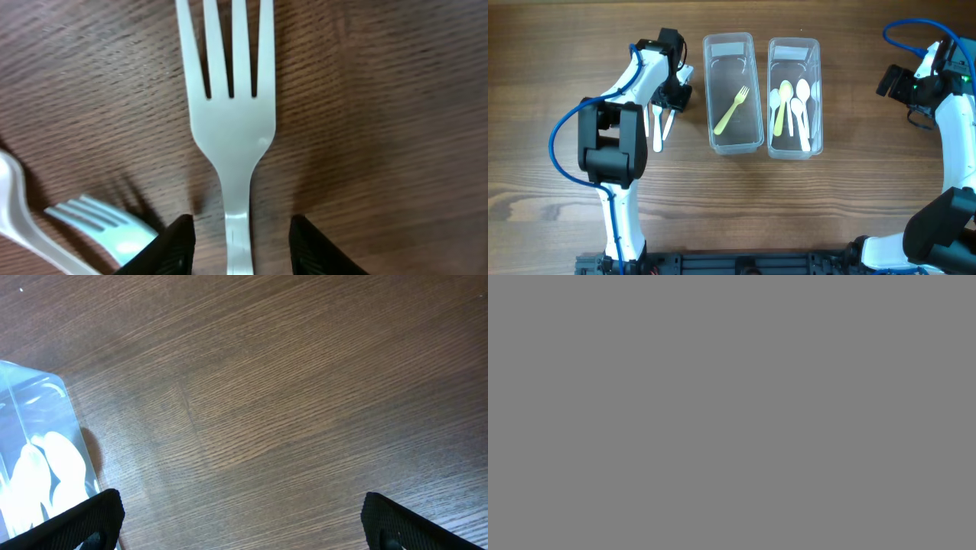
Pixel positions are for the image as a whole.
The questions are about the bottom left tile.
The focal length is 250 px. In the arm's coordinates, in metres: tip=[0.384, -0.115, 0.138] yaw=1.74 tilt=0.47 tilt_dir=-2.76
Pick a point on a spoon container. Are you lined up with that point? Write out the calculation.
Spoon container: pixel (31, 458)
Going straight down, the gripper lands at: (258, 451)
Offset right in the picture: about -0.251 m
Offset up in the picture: about -0.013 m
Picture right, in the arm's axes = (cos(yaw), sin(yaw)) = (cos(1.74), sin(1.74)) = (-0.168, 0.986)
Picture up, in the arm's axes = (-sin(yaw), cos(yaw)) = (-0.986, -0.168)
Move = offset right * picture right + offset up * picture up = -0.251 * (-0.168, 0.986) + (-0.013) * (-0.986, -0.168) = (0.055, -0.245) m
Goal = tip + move = (0.384, -0.115) + (0.055, -0.245) = (0.439, -0.360) m
Length of the move = sqrt(0.055^2 + (-0.245)^2) = 0.251 m
Lined up (within 0.02 m)? 0.251 >= 0.02, so no
